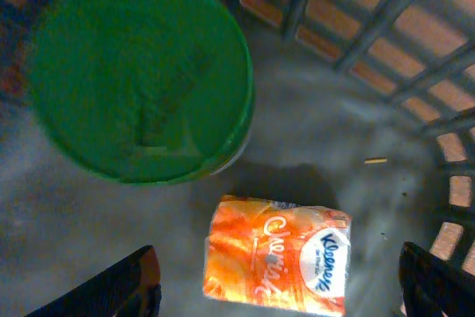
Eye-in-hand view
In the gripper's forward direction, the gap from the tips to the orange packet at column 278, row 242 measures 42 millimeters.
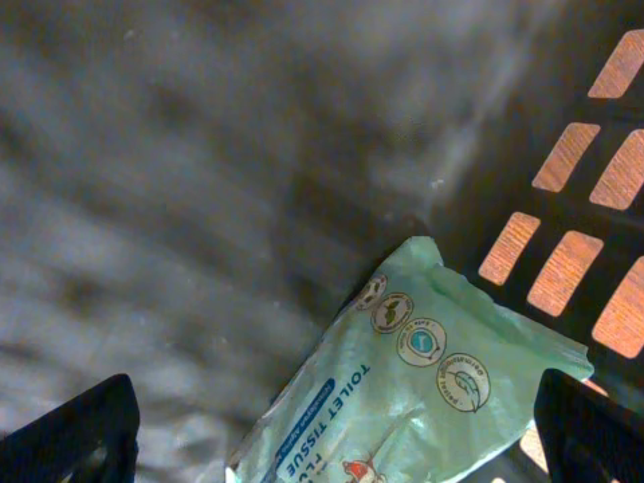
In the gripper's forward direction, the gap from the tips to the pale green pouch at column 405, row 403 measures 16 millimeters.
